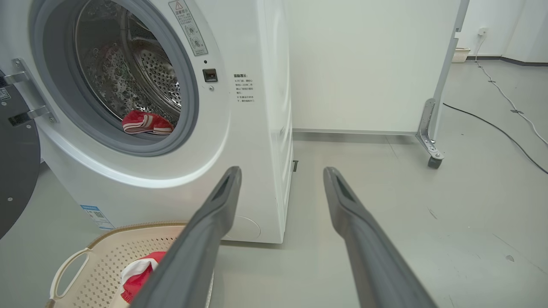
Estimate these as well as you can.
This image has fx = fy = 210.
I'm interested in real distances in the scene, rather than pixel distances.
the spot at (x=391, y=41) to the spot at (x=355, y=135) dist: 43.7 cm
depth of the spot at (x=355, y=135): 102.6 cm
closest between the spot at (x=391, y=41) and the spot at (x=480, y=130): the spot at (x=391, y=41)
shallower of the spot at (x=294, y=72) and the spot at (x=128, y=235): the spot at (x=128, y=235)
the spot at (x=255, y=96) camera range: 32.0 cm
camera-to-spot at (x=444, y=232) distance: 55.7 cm
